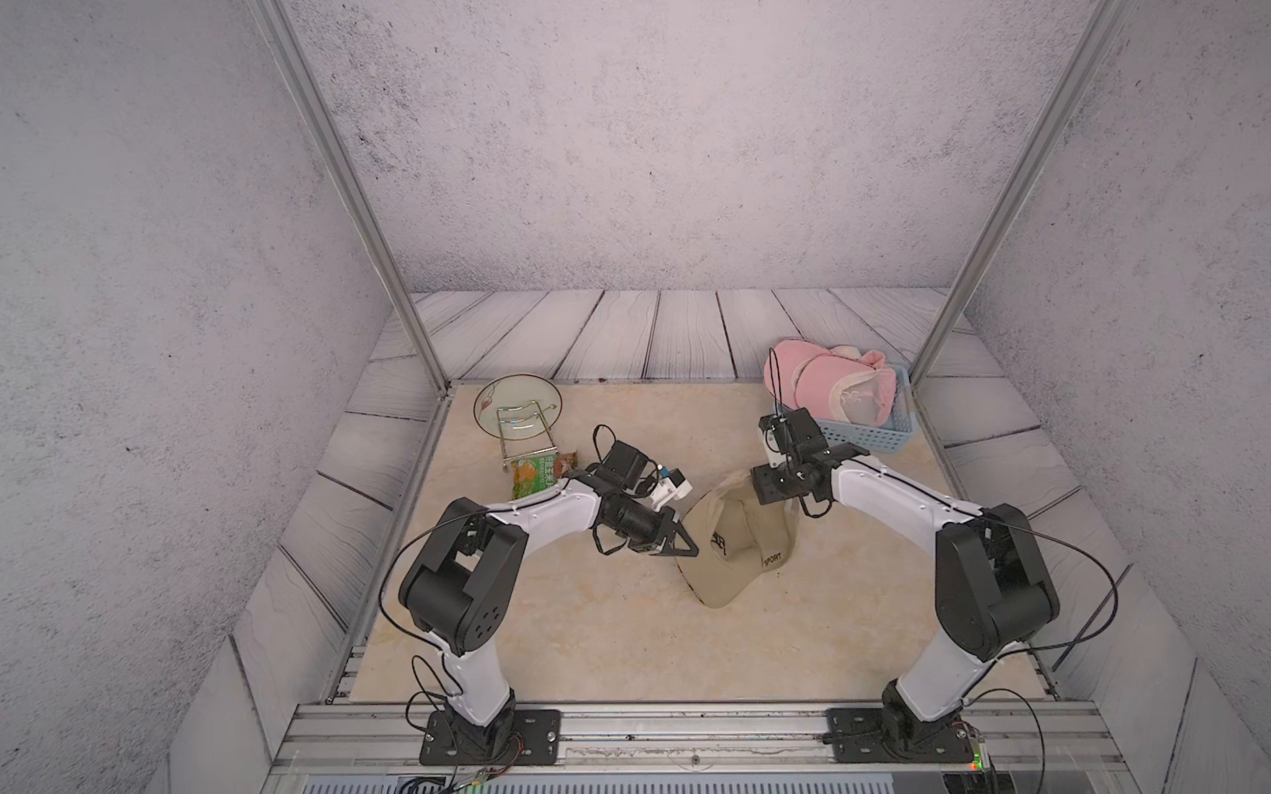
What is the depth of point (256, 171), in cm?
69.5
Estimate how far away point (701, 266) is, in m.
1.038
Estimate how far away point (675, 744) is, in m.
0.749
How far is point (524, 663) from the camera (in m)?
0.824
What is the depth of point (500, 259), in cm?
102.6
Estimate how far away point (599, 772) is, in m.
0.719
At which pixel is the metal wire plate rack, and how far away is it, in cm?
(506, 456), 105.9 cm
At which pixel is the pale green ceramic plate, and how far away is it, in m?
(517, 405), 1.011 m
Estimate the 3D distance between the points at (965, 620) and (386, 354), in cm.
107.0
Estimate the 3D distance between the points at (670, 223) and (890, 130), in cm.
40.2
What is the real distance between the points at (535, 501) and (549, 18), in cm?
69.7
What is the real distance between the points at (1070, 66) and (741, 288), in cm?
60.4
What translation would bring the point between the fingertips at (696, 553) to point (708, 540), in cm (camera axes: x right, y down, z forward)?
2.3, -1.4, 3.0
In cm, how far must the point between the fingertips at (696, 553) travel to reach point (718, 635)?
15.0
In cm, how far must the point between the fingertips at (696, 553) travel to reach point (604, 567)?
19.3
